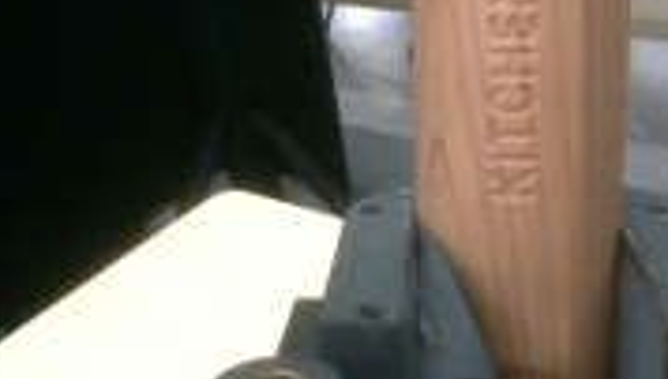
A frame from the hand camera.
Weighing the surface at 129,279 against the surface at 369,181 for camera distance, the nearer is the surface at 129,279.
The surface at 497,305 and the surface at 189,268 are 57.9 centimeters apart.
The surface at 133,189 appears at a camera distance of 138.8 centimeters.
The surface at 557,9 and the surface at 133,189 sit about 135.1 centimeters from each other.
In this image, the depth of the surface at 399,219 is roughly 9.6 centimeters.
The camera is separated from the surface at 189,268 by 65.3 centimeters.
